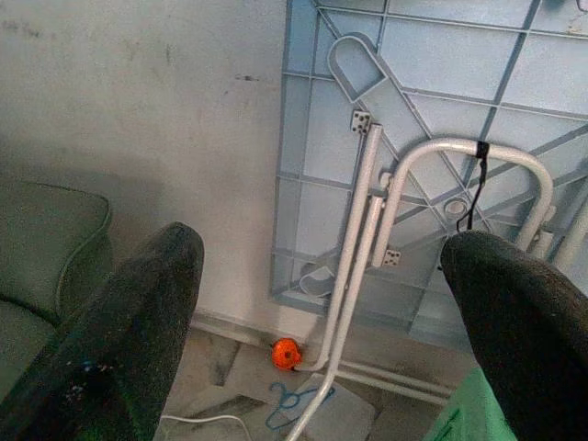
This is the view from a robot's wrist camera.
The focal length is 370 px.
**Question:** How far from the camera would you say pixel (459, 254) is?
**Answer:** ~94 millimeters

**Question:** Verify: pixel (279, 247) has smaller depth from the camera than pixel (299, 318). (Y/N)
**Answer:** Y

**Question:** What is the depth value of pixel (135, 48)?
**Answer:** ~956 millimeters

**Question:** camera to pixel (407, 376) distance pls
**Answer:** ~990 millimeters

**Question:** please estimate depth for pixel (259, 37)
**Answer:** ~866 millimeters

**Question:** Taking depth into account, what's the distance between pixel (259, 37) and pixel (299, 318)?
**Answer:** ~784 millimeters

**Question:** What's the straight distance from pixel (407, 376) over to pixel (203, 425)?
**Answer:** ~548 millimeters

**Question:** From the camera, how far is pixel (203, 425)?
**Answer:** ~946 millimeters

